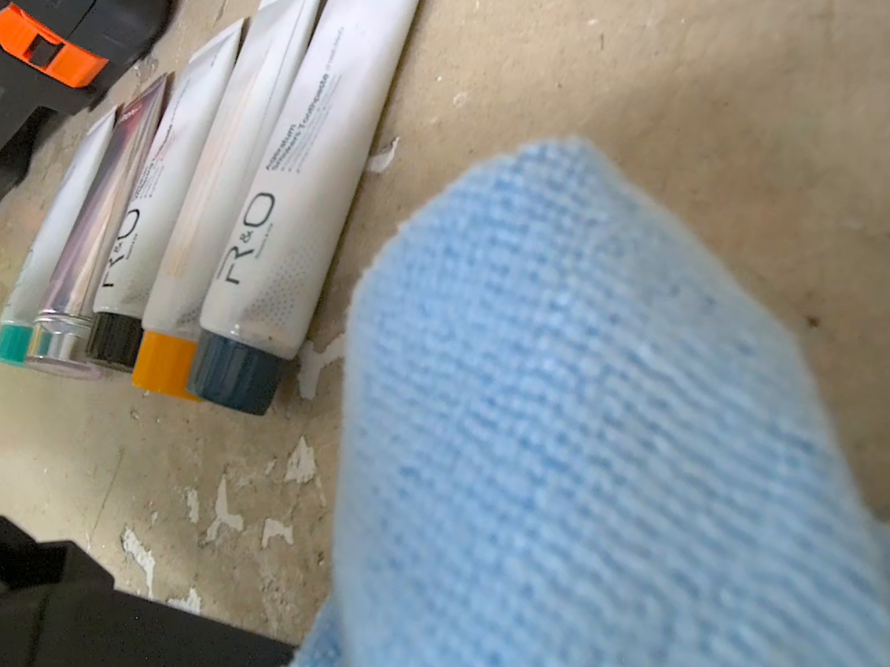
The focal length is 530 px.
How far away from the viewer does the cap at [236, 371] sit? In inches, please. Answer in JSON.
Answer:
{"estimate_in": 6.3}
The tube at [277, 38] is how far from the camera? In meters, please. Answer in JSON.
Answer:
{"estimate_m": 0.212}
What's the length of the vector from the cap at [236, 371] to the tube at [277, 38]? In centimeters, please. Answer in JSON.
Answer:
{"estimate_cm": 13.2}
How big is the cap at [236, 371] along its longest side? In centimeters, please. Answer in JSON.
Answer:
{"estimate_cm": 2.6}
